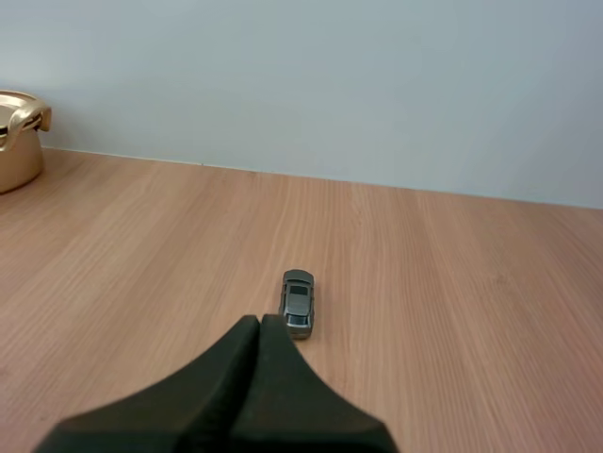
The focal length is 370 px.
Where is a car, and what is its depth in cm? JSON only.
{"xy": [296, 309], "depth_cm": 26.7}
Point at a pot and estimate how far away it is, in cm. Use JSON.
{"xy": [24, 113], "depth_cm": 36.1}
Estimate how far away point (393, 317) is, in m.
0.294
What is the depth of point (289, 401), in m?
0.062
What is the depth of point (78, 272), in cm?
31.1
